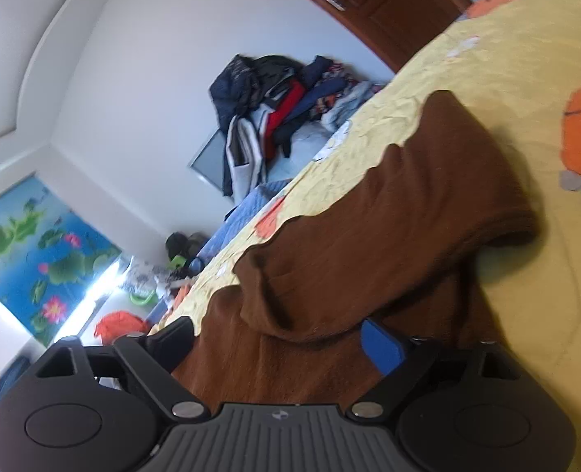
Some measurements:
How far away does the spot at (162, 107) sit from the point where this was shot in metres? 2.33
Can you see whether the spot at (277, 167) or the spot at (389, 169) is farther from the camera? spot at (277, 167)
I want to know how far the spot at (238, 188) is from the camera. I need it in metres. 2.01
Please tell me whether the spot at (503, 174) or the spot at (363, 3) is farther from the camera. spot at (363, 3)
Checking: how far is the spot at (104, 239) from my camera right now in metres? 2.50
